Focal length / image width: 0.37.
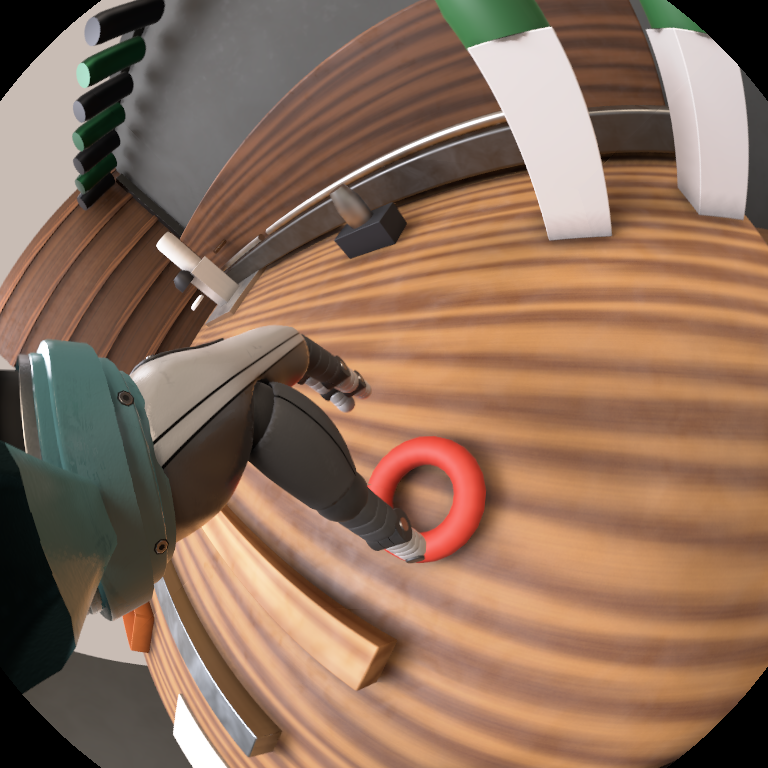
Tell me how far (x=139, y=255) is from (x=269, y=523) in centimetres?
253.1

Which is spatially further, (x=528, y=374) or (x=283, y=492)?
(x=283, y=492)

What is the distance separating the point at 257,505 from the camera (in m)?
0.357

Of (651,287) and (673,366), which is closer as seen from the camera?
(673,366)

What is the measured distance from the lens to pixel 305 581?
9.62 inches

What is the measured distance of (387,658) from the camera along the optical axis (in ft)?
0.538

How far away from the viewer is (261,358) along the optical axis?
89 millimetres

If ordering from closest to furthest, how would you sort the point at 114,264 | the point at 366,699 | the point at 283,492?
the point at 366,699 < the point at 283,492 < the point at 114,264

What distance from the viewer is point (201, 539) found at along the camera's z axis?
39.8cm

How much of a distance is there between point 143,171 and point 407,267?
8.179 feet

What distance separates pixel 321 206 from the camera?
0.680 m

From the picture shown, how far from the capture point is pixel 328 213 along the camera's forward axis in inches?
27.46

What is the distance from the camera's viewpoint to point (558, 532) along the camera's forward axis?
0.533 feet

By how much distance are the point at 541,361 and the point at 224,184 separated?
3.827ft

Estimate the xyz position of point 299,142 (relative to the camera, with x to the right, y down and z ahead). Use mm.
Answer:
(-239, -683, 586)

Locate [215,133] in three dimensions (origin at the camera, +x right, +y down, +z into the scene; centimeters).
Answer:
(-92.6, -137.7, 95.1)

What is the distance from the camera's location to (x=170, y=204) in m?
1.538

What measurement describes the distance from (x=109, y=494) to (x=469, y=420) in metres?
0.257

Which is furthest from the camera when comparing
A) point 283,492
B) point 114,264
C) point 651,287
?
point 114,264

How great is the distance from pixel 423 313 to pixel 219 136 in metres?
1.699

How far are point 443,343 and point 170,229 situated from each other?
8.733 feet

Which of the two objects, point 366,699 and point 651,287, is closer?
point 366,699

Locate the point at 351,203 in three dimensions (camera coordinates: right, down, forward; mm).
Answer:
(-63, -349, 479)
